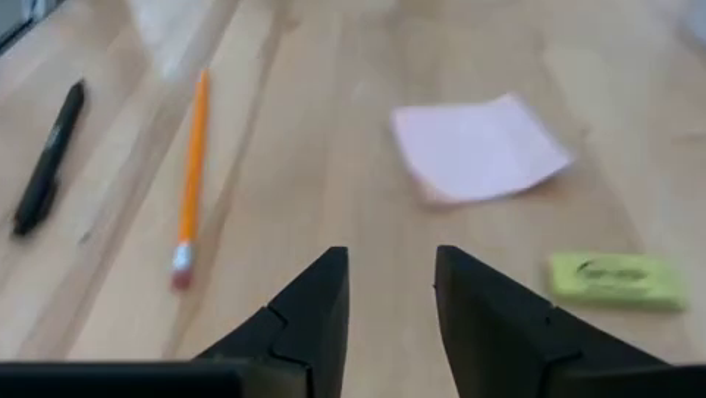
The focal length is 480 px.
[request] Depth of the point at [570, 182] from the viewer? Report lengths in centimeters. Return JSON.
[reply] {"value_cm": 23.4}
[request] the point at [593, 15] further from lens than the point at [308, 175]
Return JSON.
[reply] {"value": true}
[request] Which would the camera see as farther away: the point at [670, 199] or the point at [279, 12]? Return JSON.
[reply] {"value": "point at [279, 12]"}
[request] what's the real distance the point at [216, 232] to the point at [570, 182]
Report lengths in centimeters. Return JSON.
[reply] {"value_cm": 17.4}
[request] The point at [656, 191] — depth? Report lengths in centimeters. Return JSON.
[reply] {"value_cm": 22.6}
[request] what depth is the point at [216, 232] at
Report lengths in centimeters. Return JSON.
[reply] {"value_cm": 22.5}
